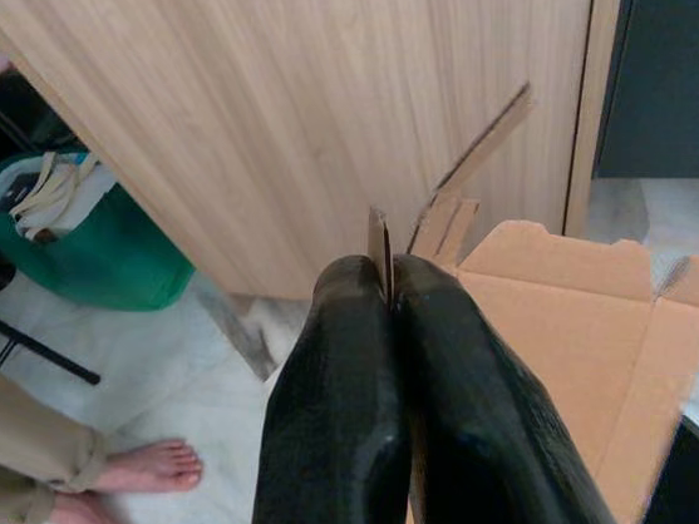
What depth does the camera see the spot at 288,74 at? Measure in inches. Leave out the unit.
18.4
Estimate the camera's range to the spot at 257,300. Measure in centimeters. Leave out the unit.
99.4
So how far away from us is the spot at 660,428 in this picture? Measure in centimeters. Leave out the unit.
14.1
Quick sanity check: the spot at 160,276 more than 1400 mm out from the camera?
No
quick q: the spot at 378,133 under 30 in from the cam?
Yes
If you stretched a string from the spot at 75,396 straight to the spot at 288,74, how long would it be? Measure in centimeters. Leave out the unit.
85.0
